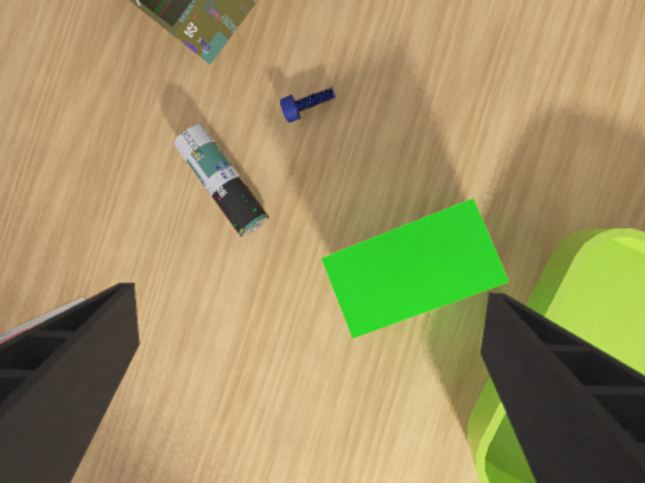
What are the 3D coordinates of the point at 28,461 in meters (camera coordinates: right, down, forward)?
(-0.038, 0.029, 0.071)

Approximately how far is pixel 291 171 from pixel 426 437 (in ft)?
0.570

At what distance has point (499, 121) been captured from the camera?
305 mm

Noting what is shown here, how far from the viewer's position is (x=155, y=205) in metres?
0.340

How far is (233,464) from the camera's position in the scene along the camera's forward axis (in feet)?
1.100

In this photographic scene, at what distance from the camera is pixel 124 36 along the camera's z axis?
34.1 centimetres

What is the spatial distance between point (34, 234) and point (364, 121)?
229mm

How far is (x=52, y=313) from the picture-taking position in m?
0.353

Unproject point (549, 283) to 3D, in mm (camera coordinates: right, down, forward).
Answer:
(117, 21, 280)

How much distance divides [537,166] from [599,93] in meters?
0.051

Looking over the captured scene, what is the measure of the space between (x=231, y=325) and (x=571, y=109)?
233 mm

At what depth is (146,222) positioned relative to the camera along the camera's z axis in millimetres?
341

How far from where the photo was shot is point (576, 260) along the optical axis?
0.260 metres

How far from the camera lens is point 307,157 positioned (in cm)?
32.3

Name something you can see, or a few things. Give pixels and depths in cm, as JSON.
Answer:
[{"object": "battery", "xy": [220, 180], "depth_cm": 31.1}, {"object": "block", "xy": [414, 269], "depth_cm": 26.0}, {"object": "tray", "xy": [641, 325], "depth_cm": 29.3}, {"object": "bolt", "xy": [304, 103], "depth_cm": 31.3}]
